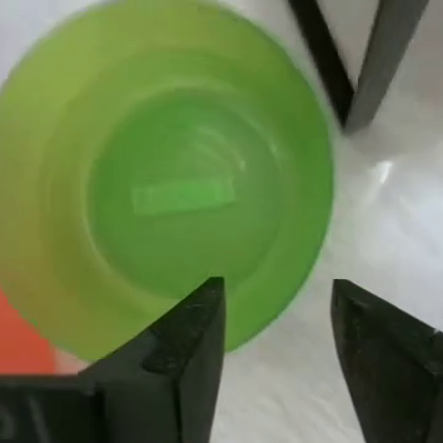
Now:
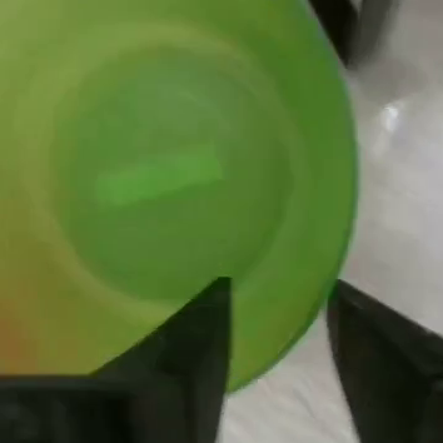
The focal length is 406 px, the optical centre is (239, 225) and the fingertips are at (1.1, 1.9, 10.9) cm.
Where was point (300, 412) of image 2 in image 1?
[278, 412]
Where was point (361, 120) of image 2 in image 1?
[348, 172]
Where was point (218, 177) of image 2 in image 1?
[227, 201]
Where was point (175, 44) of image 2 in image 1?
[202, 92]
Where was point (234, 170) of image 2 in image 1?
[241, 197]
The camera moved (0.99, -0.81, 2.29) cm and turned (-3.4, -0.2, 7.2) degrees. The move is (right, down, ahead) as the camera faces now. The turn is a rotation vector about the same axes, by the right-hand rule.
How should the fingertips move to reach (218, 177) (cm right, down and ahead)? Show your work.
In image 1: (227, 201)
Lens distortion: small
Without the rotation = (227, 201) rotated by (3.4, 0.2, -7.2) degrees = (224, 178)
Parallax in x = 224 - 218 = 6 px, too small to triangulate
Estimated depth ~ 15.0 cm
Right of the camera = (x - centre x) * depth / focal length = (218 - 239) * 15.0 / 406 = -0.8 cm
Down from the camera = (y - centre y) * depth / focal length = (177 - 225) * 15.0 / 406 = -1.8 cm
From the fingertips = (right, down, depth) - fingertips = (-0.8, -1.8, 15.0) - (1.1, 1.9, 10.9) = (-1.9, -3.7, 4.1) cm
Between the fingers? no
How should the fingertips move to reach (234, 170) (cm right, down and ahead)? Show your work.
In image 1: (241, 197)
Lens distortion: small
Without the rotation = (241, 197) rotated by (3.4, 0.2, -7.2) degrees = (237, 173)
Parallax in x = 237 - 234 = 3 px, too small to triangulate
Estimated depth ~ 14.8 cm
Right of the camera = (x - centre x) * depth / focal length = (234 - 239) * 14.8 / 406 = -0.2 cm
Down from the camera = (y - centre y) * depth / focal length = (170 - 225) * 14.8 / 406 = -2.0 cm
From the fingertips = (right, down, depth) - fingertips = (-0.2, -2.0, 14.8) - (1.1, 1.9, 10.9) = (-1.3, -3.9, 3.9) cm
Between the fingers? no
